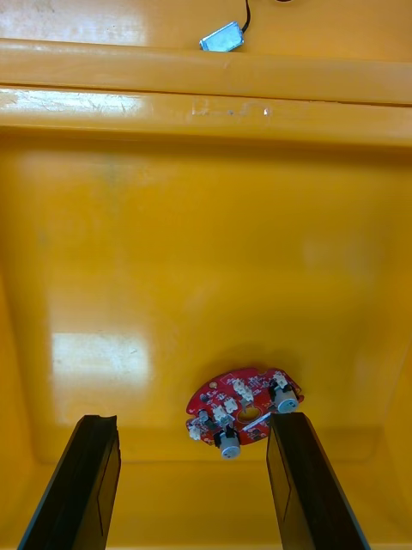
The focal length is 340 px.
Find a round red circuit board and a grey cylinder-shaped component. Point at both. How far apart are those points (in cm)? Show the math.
Round red circuit board: at (212, 394), depth ≈ 25.2 cm
Grey cylinder-shaped component: at (283, 401), depth ≈ 24.2 cm
Difference in the image plane ≈ 5.1 cm
Depth difference = 25.2 - 24.2 = 1.0 cm
Distance = sqrt(difference in the image plane^2 + depth difference^2) = sqrt(5.1^2 + 1.0^2) = 5.2 cm
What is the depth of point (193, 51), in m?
0.128
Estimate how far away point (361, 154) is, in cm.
20.4
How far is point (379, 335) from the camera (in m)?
0.255
